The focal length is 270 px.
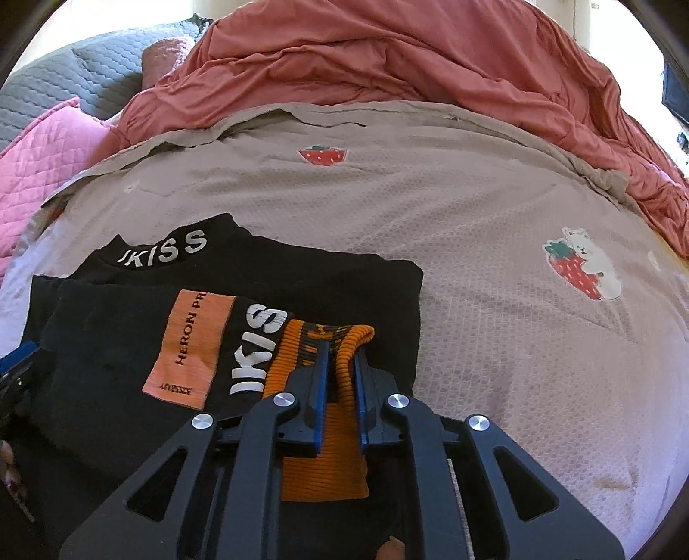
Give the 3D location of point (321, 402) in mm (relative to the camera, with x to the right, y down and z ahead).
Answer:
(-6, 36, 75)

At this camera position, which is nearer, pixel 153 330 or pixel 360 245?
pixel 153 330

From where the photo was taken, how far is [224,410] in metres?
0.10

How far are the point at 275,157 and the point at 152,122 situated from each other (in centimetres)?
37.9

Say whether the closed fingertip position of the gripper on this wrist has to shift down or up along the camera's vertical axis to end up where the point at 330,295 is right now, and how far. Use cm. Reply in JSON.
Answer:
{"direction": "up", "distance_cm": 3.0}

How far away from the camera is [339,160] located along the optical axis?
0.26 m

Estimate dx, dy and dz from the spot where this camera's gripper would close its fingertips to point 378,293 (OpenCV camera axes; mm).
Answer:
(18, -32, 6)

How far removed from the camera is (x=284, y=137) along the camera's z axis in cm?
33.2

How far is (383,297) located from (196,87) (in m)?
0.54

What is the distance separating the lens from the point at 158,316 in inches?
5.14

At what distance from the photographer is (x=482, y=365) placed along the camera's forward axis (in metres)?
0.13

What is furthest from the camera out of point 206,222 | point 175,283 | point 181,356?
point 206,222

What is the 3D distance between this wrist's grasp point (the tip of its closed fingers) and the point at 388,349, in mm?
25

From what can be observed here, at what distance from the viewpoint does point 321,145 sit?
0.999 ft

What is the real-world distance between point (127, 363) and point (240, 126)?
15.70 inches

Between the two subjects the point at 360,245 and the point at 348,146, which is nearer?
the point at 360,245

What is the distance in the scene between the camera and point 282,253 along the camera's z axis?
0.577ft

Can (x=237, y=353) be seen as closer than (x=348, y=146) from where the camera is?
Yes

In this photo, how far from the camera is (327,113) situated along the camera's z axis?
1.185 ft

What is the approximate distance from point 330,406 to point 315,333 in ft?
0.12

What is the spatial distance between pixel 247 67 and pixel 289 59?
8.4 cm

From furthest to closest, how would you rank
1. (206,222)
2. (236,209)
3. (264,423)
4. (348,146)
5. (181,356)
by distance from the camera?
(348,146) → (236,209) → (206,222) → (181,356) → (264,423)

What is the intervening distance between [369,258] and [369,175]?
4.95 inches

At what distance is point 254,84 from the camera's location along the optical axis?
14.01 inches

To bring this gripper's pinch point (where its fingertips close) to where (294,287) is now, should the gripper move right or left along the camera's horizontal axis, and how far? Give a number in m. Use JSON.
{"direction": "left", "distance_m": 0.027}

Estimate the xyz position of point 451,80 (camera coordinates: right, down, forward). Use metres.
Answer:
(0.185, -0.344, 0.319)

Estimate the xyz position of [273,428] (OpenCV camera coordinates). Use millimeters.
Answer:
(-18, 38, 61)
